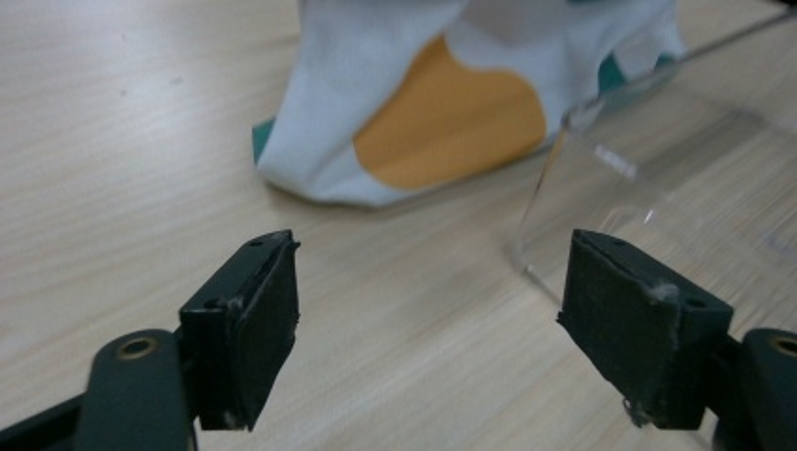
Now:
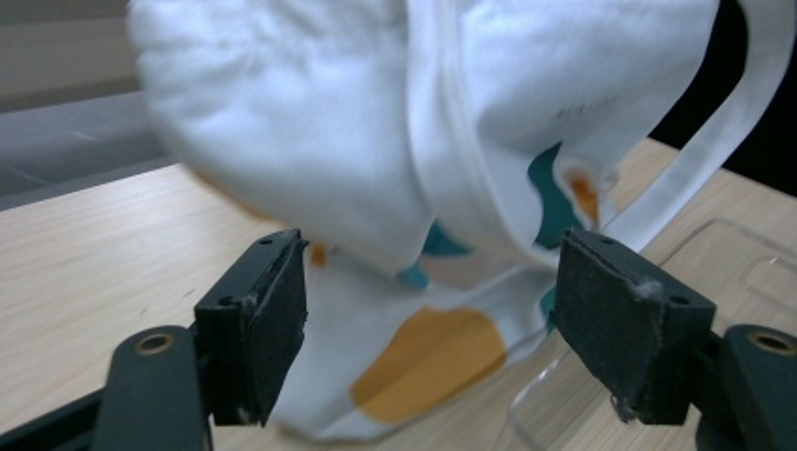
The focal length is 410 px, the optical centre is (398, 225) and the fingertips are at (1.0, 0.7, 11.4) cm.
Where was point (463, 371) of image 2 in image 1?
[490, 151]
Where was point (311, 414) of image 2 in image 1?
[309, 170]
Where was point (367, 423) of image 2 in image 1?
[376, 187]
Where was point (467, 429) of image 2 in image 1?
[490, 215]
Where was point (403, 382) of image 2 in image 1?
[420, 153]
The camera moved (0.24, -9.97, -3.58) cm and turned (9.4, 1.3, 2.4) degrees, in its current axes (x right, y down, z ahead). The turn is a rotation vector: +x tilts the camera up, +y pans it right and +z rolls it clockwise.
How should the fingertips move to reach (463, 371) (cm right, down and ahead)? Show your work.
In image 1: (490, 151)
Lens distortion: small
Corrected for the turn = (490, 151) rotated by (-9.4, -1.3, -2.4) degrees = (477, 216)
Disparity in y = 216 - 371 = -155 px
Pixels from centre = 216 - 225 = -9 px
Depth = (focal length * move down - pixels from centre * move ahead) / disparity = (410 * (-9.97) - (-9) * (-3.58)) / (-155) = (-4087.7 - 32.22) / (-155) = -4119.92 / (-155) = 26.6 cm
Right of the camera = (x - centre x) * depth / focal length = (463 - 398) * 26.6 / 410 = 4.2 cm
Down from the camera = (y - centre y) * depth / focal length = (371 - 225) * 26.6 / 410 = 9.5 cm
Offset = (right, down, depth) - fingertips = (4.2, 9.5, 26.6) - (1.0, 0.7, 11.4) = (3.2, 8.8, 15.2) cm
Is that point where the fingertips would close? no
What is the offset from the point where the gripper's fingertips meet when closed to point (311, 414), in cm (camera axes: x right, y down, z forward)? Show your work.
In image 1: (309, 170)
Lens distortion: small
Corrected for the turn = (309, 170) rotated by (-9.4, -1.3, -2.4) degrees = (299, 241)
Disparity in y = 241 - 414 = -173 px
Pixels from centre = 241 - 225 = 16 px
Depth = (focal length * move down - pixels from centre * move ahead) / disparity = (410 * (-9.97) - 16 * (-3.58)) / (-173) = (-4087.7 - (-57.28)) / (-173) = -4030.42 / (-173) = 23.3 cm
Right of the camera = (x - centre x) * depth / focal length = (311 - 398) * 23.3 / 410 = -4.9 cm
Down from the camera = (y - centre y) * depth / focal length = (414 - 225) * 23.3 / 410 = 10.7 cm
Offset = (right, down, depth) - fingertips = (-4.9, 10.7, 23.3) - (1.0, 0.7, 11.4) = (-5.9, 10.0, 11.9) cm
Is that point where the fingertips would close? no
